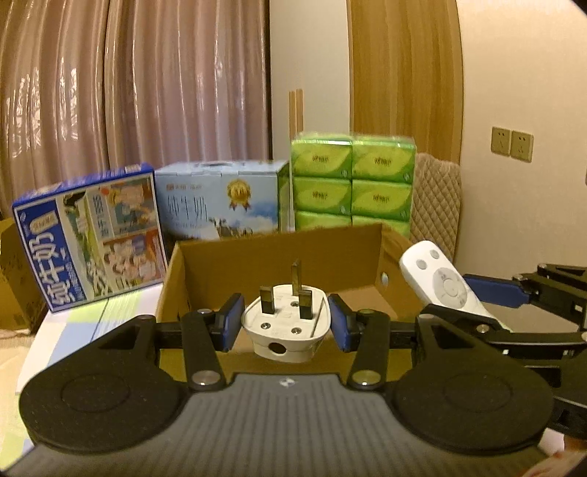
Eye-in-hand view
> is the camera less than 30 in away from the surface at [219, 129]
No.
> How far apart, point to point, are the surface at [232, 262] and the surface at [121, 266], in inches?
8.9
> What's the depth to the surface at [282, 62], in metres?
1.074
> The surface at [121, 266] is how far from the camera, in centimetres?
43.5
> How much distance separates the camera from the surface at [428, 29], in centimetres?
61.7
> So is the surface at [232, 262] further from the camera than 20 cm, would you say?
Yes.
